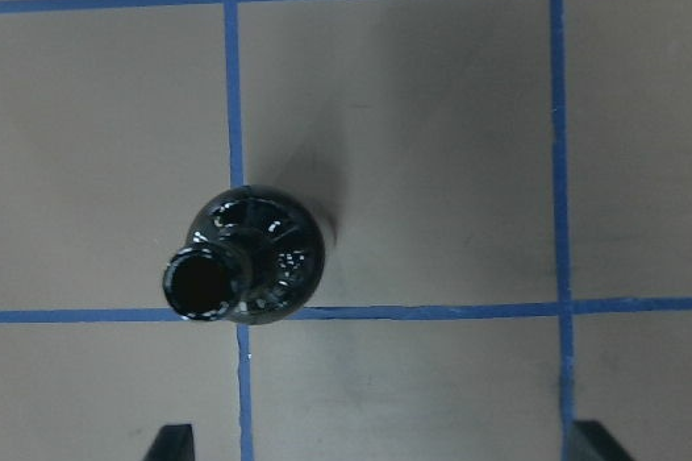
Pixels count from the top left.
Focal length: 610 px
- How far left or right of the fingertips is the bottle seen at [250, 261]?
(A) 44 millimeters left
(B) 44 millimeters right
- (A)
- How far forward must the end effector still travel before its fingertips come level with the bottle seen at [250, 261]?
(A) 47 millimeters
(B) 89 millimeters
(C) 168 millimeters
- (B)
